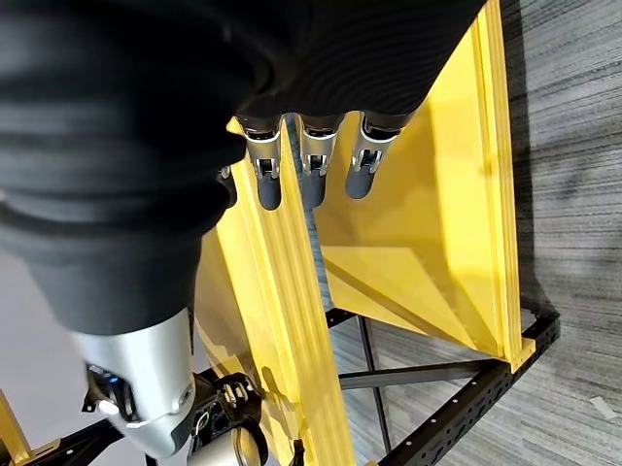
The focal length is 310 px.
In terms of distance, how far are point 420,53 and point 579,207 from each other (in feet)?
1.744

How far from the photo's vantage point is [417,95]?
8.3 cm

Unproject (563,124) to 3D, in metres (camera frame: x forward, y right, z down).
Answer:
(0.422, 0.370, -0.171)

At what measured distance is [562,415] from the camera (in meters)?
0.546

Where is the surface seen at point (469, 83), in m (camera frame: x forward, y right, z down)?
(0.348, 0.197, -0.187)

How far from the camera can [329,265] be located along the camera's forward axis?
0.749 meters

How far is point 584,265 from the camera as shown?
454 millimetres

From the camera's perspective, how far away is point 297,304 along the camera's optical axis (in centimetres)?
23.2

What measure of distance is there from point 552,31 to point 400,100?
0.506 metres

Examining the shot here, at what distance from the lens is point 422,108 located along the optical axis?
1.348ft

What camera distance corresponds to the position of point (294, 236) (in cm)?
22.4

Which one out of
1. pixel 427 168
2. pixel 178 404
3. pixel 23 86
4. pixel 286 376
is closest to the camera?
pixel 23 86

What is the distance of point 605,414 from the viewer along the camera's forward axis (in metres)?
0.484

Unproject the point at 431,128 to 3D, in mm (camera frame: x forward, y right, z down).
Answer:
(409, 180, -159)

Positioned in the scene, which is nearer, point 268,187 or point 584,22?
point 268,187

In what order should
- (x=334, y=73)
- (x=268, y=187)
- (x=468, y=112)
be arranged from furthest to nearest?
(x=468, y=112), (x=268, y=187), (x=334, y=73)

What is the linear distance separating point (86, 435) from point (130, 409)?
519 mm

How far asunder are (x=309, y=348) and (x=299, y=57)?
21.6 centimetres

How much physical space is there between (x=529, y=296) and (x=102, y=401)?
641 mm

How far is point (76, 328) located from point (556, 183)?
588 millimetres

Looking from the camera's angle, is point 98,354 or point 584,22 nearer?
point 98,354

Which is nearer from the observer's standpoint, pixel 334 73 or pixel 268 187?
pixel 334 73

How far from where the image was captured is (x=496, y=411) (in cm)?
66.3
